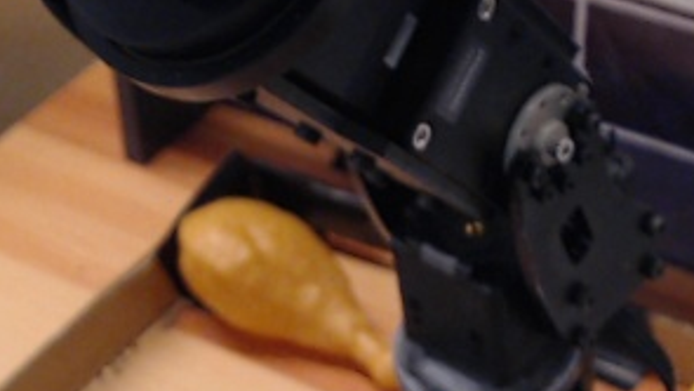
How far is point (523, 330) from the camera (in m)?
0.28
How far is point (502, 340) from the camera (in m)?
0.28
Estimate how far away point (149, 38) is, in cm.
18.2
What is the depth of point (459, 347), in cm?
29.0
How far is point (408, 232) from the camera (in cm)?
28.0
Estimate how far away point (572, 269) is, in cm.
27.2
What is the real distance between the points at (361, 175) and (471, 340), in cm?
3.9
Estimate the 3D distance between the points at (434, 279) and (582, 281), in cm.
2.9
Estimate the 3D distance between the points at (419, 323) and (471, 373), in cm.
1.5
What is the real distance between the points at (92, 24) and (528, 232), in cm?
9.1
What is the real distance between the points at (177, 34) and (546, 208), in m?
0.09
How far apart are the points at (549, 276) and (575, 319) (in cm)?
1.9
